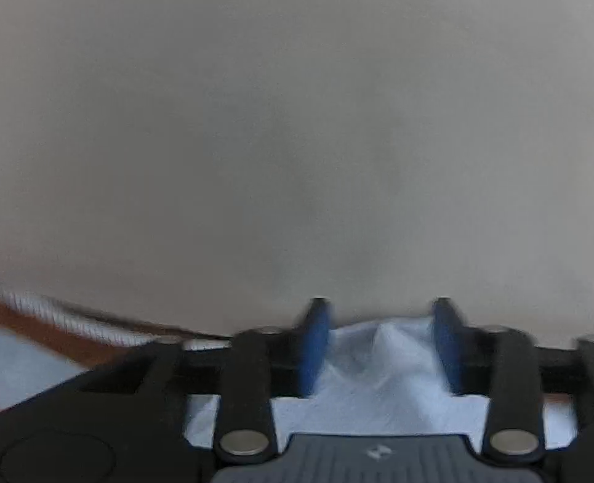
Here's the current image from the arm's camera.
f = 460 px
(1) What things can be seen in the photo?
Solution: a black gripper, white cloth, a plain greyish surface, a brown strip
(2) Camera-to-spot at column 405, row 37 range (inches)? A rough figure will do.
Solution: 6 inches
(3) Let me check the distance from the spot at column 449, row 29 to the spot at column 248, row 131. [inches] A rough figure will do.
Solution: 3 inches
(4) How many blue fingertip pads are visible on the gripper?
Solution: two
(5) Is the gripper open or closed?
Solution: open
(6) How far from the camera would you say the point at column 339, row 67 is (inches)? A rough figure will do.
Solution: 6 inches
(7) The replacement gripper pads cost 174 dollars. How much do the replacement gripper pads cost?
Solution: The replacement gripper pads cost 174 dollars.
